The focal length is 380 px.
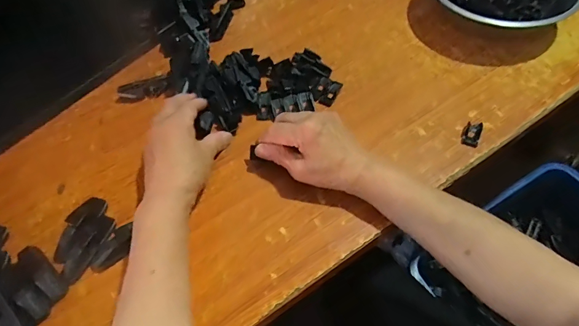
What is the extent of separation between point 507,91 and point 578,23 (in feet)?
0.604

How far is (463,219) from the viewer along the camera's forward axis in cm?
36.5

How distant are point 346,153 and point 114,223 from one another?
10.48 inches

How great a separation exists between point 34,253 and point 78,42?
0.330 meters

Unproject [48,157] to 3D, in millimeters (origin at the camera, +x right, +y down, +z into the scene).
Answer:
(-306, -7, 483)

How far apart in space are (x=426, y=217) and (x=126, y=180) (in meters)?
0.344

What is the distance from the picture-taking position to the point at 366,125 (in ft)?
1.587

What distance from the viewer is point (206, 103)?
0.483m

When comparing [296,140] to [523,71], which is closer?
[296,140]

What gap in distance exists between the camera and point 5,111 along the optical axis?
1.764ft

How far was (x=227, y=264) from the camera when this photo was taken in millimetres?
394

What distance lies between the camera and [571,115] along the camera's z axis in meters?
1.088

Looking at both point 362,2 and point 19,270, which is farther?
point 362,2

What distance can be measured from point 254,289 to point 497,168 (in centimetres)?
125.3

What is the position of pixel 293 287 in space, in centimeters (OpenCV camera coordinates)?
(0.4, 12.3, 37.5)

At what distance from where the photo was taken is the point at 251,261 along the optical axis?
0.396m

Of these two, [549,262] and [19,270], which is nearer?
[549,262]

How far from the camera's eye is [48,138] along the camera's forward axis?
503mm

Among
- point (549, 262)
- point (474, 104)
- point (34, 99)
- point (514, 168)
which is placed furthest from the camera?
point (514, 168)

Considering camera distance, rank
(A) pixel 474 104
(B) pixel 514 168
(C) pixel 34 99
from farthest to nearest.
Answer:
1. (B) pixel 514 168
2. (C) pixel 34 99
3. (A) pixel 474 104

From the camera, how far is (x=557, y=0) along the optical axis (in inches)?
20.77

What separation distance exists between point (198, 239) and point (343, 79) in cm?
28.9

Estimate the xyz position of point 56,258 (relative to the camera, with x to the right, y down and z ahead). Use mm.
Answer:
(-249, 102, 407)
